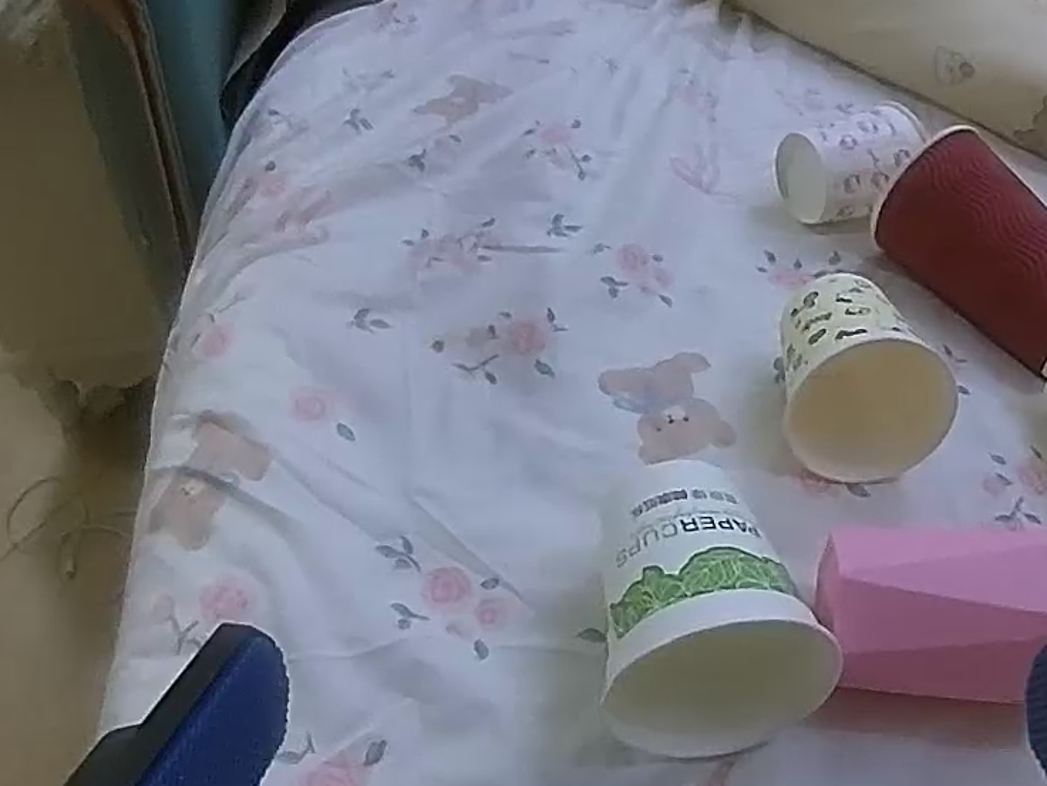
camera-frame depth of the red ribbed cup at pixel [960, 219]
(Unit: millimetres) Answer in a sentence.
Measured from the camera, the red ribbed cup at pixel [960, 219] is 413 mm away.
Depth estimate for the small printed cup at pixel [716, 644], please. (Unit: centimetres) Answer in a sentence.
From where the picture was taken, the small printed cup at pixel [716, 644] is about 23.5 cm away.
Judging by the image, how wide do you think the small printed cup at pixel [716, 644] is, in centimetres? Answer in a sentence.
Side to side, the width of the small printed cup at pixel [716, 644] is about 5.8 cm.
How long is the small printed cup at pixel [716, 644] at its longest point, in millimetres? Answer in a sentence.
At full length, the small printed cup at pixel [716, 644] measures close to 93 mm.
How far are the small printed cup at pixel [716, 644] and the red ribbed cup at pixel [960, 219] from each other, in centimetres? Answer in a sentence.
The segment joining the small printed cup at pixel [716, 644] and the red ribbed cup at pixel [960, 219] has a length of 27.1 cm.
